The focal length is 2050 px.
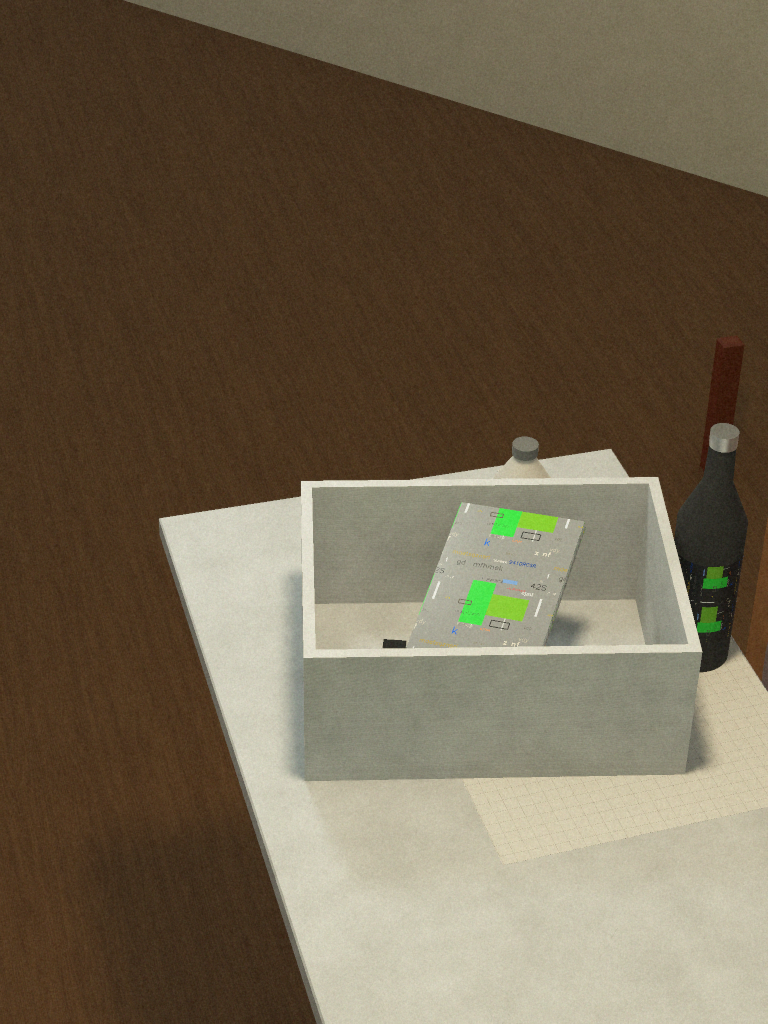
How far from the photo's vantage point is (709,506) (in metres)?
2.169

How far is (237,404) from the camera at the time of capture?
436.8 centimetres

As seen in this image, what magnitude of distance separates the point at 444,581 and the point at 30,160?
10.969 feet

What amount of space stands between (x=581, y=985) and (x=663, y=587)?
470 mm

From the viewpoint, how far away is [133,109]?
5.496 m

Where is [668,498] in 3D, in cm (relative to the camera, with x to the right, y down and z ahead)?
(57.3, -2.7, 412.1)

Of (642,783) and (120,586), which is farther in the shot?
(120,586)

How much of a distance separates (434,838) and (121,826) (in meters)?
1.390

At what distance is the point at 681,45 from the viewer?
5.082 meters

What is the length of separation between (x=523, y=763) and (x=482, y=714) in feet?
0.275

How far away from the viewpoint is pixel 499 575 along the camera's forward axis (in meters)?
2.194

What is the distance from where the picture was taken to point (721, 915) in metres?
2.000

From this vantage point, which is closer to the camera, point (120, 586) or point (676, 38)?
point (120, 586)

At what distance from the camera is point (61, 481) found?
413.5cm

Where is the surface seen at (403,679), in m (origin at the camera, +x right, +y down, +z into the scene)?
(0.020, 0.169, 2.060)

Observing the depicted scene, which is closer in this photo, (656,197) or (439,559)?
(439,559)

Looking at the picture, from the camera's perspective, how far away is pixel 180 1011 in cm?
306.2

